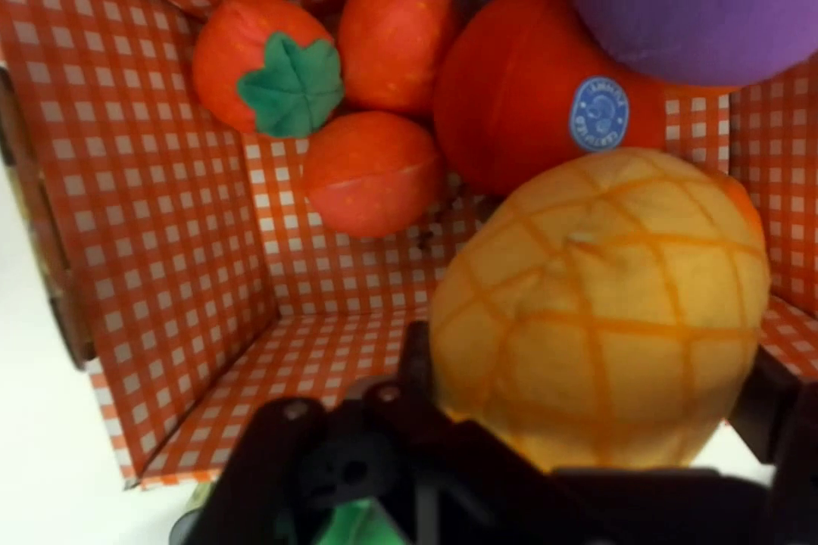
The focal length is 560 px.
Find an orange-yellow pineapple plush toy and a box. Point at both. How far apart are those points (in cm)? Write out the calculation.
Orange-yellow pineapple plush toy: at (601, 301), depth: about 11.7 cm
Box: at (227, 307), depth: about 22.6 cm
Gap in the image plane: about 12.5 cm
Depth gap = 22.6 - 11.7 = 10.9 cm
Distance = sqrt(gap in the image plane^2 + depth gap^2) = sqrt(12.5^2 + 10.9^2) = 16.6 cm
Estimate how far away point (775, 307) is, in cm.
22.2
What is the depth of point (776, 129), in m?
0.21
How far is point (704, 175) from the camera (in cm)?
13.5
